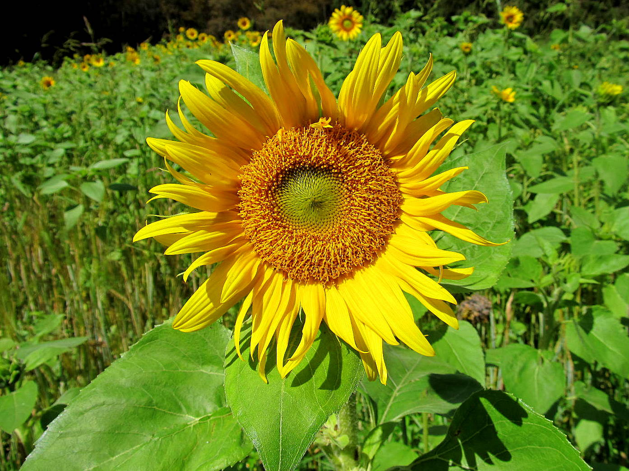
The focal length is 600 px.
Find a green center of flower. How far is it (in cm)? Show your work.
Pixel: (309, 196)
Endpoints: (275, 194), (341, 200)
Size in the image = sqrt((341 - 275)**2 + (200 - 194)**2) = 66 px
Real size ~ 4.5 cm
Depth = focal length * real size / size in the image = 600 * 4.5 / 66 = 40.9 cm
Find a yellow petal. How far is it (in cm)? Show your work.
Pixel: (183, 223)
Endpoints: (133, 236), (236, 214)
Size in the image = sqrt((236 - 133)**2 + (236 - 214)**2) = 105 px
Real size ~ 6.2 cm
Depth = focal length * real size / size in the image = 600 * 6.2 / 105 = 35.4 cm
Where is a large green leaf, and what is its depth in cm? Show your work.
Pixel: (149, 411)
Endpoints: (22, 468), (223, 379)
Size in the image = sqrt((223 - 22)**2 + (468 - 379)**2) = 220 px
Real size ~ 13.1 cm
Depth = focal length * real size / size in the image = 600 * 13.1 / 220 = 35.7 cm
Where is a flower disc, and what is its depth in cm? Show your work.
Pixel: (317, 202)
Endpoints: (241, 199), (399, 205)
Size in the image = sqrt((399 - 241)**2 + (205 - 199)**2) = 158 px
Real size ~ 10.5 cm
Depth = focal length * real size / size in the image = 600 * 10.5 / 158 = 39.9 cm
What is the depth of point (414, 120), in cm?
36.4
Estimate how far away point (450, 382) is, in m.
0.435
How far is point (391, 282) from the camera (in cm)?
38.2
